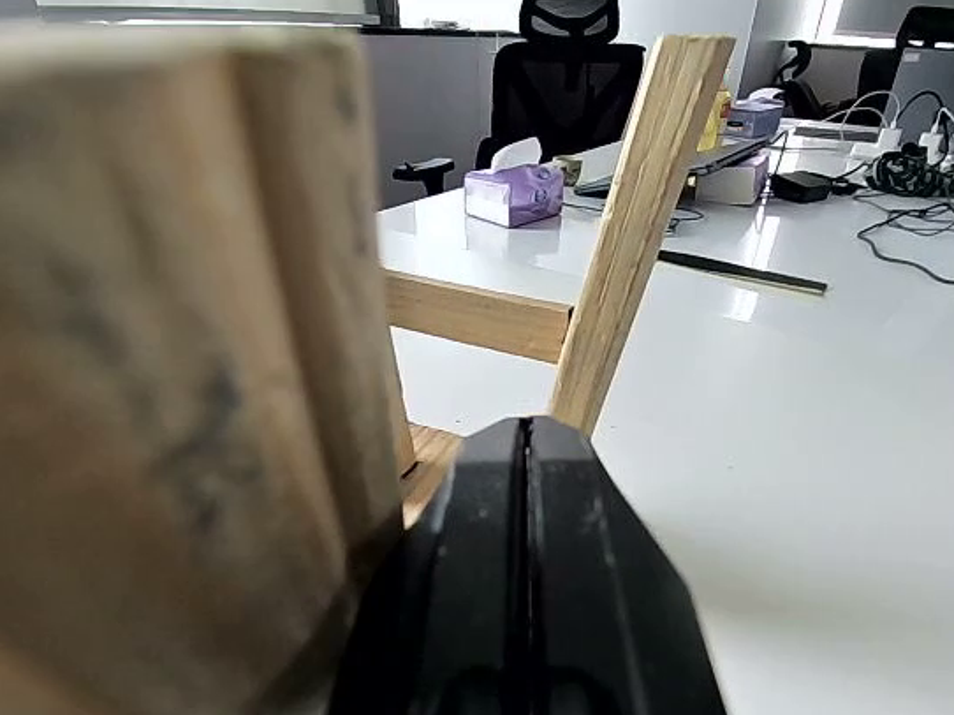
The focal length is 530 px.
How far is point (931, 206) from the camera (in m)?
0.878
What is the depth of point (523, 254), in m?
0.661
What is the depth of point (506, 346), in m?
0.211
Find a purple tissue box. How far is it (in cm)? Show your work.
Location: (516, 194)
Edge pixels: (464, 200), (563, 192)
Span in pixels = sqrt((563 - 464)**2 + (200 - 192)**2) = 99 px
True span ~ 14.2 cm
Distance = focal length * true span / span in pixels = 530 * 14.2 / 99 = 76.0 cm
